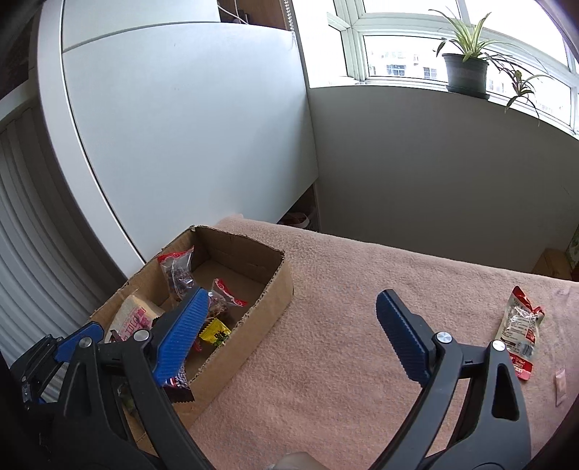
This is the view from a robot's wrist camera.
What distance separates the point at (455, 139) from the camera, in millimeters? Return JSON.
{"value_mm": 465}

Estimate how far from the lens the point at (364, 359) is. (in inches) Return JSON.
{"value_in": 6.9}

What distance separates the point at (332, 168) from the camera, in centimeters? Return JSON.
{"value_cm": 73.8}

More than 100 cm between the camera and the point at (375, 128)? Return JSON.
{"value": false}

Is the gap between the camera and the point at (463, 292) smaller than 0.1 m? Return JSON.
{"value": false}

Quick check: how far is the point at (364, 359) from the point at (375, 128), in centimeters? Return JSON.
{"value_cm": 61.3}

